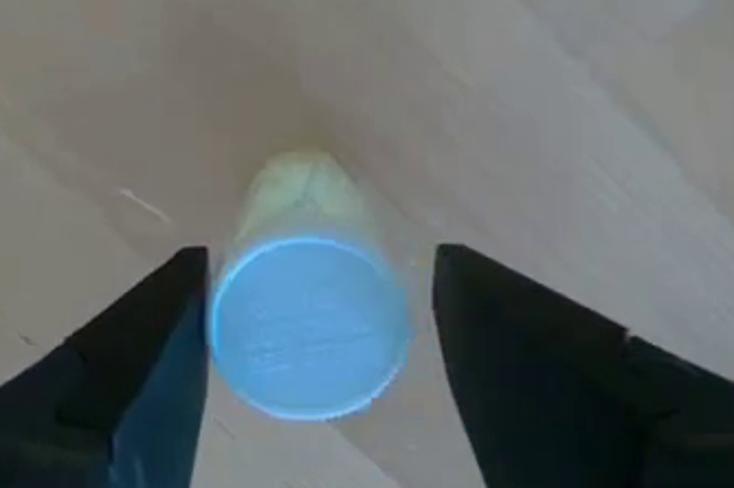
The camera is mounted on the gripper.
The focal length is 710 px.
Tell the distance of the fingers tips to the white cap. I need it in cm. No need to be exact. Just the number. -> 2
